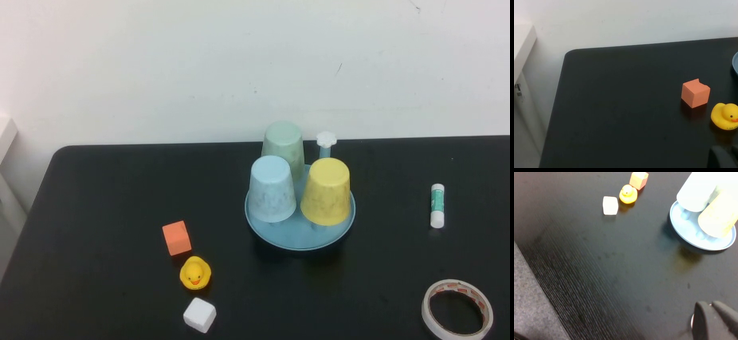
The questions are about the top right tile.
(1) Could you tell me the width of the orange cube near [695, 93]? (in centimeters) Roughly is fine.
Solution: 6 centimeters or so.
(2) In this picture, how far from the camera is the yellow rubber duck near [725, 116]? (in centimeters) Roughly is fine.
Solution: Approximately 45 centimeters.
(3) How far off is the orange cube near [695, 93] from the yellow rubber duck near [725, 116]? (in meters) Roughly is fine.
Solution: ~0.07 meters
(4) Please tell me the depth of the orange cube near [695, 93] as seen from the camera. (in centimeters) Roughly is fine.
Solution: Approximately 49 centimeters.
